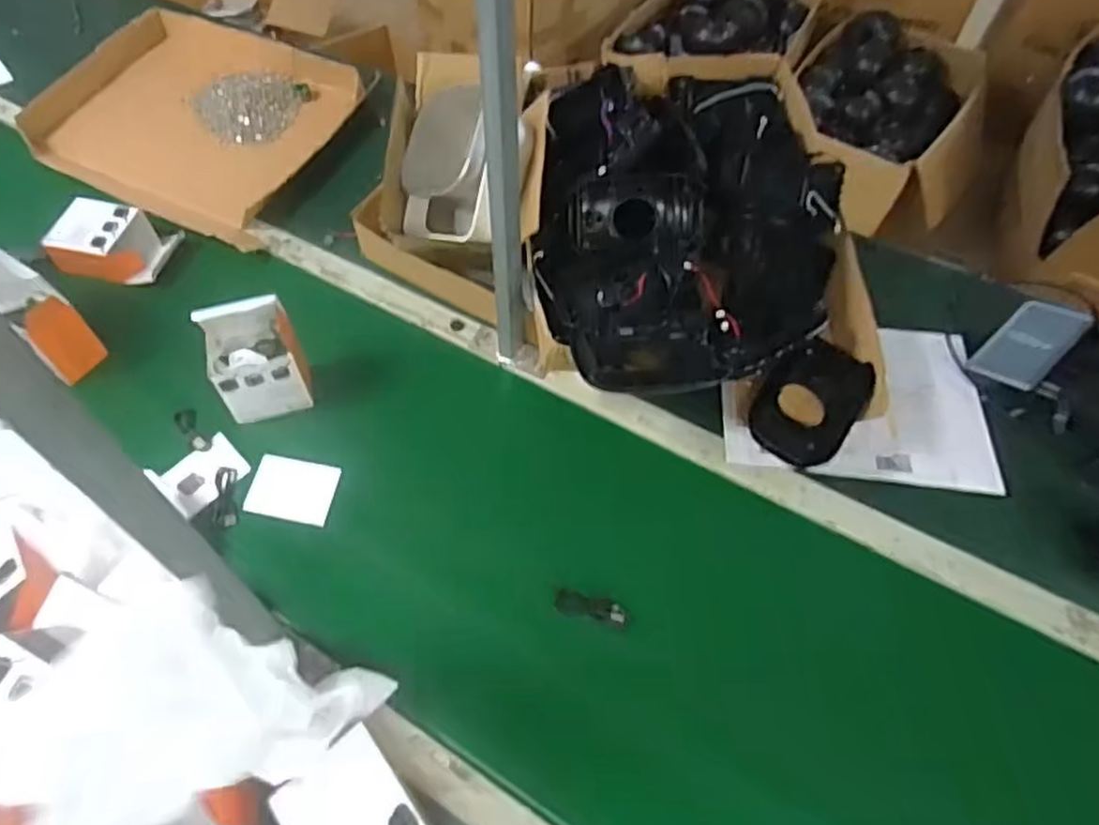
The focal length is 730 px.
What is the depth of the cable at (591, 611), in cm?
76.3
